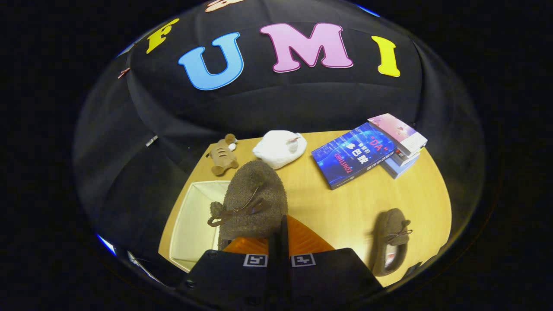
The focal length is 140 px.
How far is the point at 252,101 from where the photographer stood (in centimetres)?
64.1

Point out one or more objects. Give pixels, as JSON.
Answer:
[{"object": "held shoe", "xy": [252, 203]}]

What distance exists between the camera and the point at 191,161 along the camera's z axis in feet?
3.143

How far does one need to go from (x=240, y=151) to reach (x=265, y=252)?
655 millimetres

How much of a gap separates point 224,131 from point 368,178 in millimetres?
814

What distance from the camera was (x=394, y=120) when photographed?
45.4 cm

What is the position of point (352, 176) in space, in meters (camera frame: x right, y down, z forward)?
(0.218, 0.051, 0.384)

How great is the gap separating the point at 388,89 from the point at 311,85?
0.431 meters

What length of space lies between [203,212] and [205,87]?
0.669 m

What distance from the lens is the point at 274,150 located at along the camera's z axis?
48.0cm

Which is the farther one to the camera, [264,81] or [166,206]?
[166,206]

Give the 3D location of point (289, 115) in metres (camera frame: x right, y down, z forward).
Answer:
(0.047, -0.269, 0.696)

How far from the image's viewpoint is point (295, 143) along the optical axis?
1.522ft

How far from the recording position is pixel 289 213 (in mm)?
397

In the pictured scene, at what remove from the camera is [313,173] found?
0.483 m

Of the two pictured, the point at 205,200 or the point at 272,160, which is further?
the point at 272,160

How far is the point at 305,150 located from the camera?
1.909 feet

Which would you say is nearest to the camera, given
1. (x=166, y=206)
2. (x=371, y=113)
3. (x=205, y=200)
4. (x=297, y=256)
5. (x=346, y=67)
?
(x=297, y=256)
